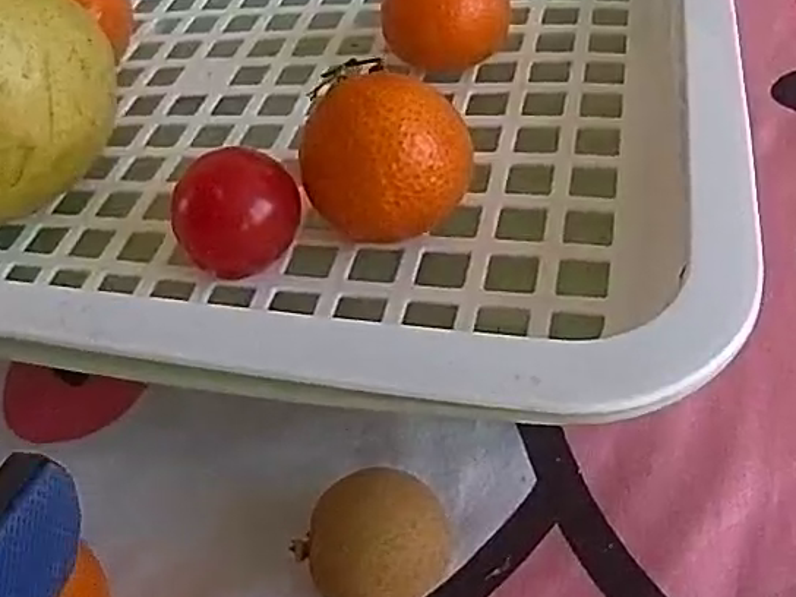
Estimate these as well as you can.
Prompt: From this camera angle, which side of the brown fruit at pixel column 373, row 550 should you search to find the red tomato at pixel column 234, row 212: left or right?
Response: left

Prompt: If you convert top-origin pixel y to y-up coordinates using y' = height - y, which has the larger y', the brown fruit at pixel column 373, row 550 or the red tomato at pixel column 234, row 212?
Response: the red tomato

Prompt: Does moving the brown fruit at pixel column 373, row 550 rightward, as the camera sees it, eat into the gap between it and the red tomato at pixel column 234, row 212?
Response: no

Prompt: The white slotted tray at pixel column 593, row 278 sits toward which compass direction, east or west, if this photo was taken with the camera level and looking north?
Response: east

